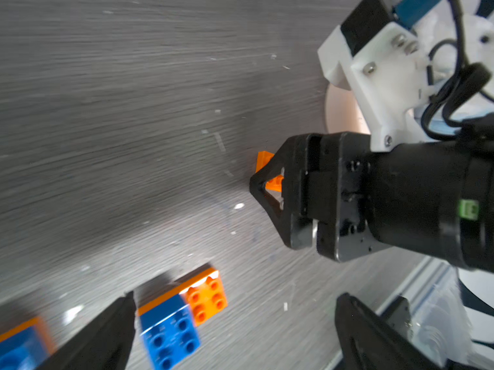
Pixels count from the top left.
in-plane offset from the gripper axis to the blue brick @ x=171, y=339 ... left by 0.039 m, down by 0.058 m
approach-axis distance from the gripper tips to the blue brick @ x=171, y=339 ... 0.022 m
